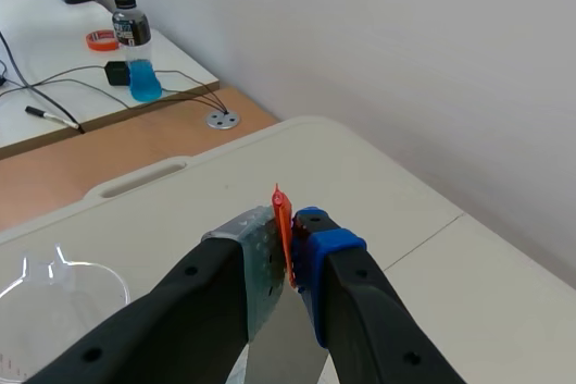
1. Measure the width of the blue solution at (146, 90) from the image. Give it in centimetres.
5.6 centimetres
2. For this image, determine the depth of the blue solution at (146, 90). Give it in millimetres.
Close to 959 millimetres.
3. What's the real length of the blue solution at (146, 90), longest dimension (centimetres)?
Roughly 8.9 centimetres at its longest.
